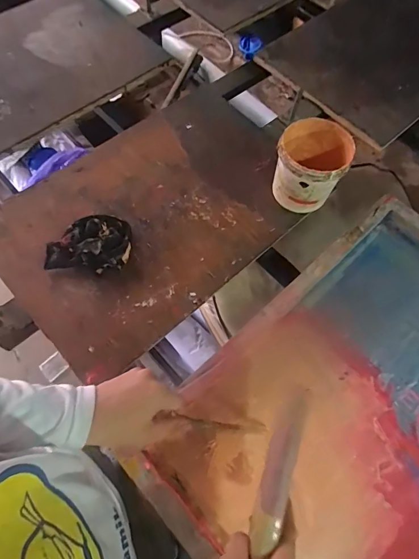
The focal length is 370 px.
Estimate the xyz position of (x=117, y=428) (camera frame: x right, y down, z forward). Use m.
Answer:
(-0.097, 0.158, 0.396)

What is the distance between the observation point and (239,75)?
1.041m

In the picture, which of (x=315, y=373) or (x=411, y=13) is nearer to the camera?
(x=315, y=373)

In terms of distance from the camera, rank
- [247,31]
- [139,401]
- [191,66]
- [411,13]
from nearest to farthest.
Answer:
[139,401]
[411,13]
[191,66]
[247,31]

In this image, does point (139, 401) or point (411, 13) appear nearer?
point (139, 401)

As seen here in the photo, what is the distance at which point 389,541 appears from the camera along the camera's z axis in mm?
504

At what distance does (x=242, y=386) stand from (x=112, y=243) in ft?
1.056

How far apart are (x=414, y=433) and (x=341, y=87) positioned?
2.879ft

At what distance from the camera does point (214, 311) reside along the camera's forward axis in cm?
119.8

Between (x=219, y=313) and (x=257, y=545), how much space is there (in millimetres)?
839

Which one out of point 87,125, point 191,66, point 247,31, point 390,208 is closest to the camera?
point 390,208

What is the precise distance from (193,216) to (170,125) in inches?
9.79

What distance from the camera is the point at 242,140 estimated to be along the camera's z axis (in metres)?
0.842

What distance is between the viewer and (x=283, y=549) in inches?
14.15

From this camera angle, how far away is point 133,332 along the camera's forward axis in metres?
0.616

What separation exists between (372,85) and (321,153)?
1.475 ft

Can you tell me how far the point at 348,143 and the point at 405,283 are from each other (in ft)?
0.904

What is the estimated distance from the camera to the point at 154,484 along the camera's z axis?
497 mm

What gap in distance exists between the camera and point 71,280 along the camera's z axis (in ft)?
2.130

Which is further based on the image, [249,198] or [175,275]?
[249,198]

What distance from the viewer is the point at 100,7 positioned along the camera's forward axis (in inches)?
40.12

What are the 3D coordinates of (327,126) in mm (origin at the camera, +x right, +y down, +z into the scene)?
(214, -276, 676)

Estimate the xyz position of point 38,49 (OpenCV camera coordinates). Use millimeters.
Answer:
(-416, -560, 910)
